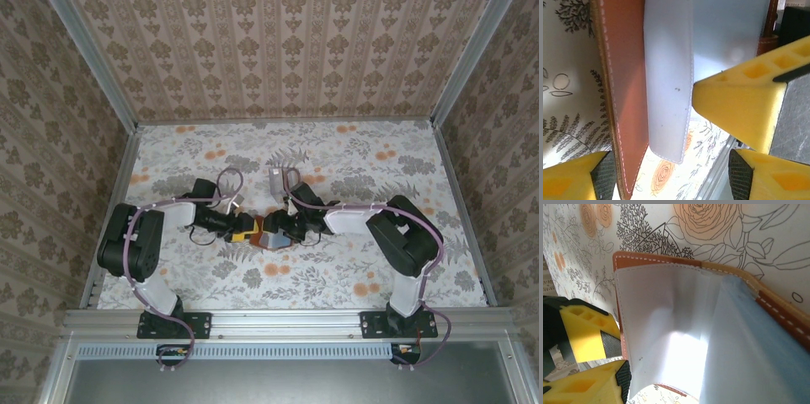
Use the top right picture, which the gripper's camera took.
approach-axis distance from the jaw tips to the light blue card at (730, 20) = 76 mm
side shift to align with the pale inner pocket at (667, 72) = Left: 3 mm
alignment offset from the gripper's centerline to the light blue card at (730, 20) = Right: 38 mm; up: 42 mm
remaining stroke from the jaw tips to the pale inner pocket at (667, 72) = 27 mm
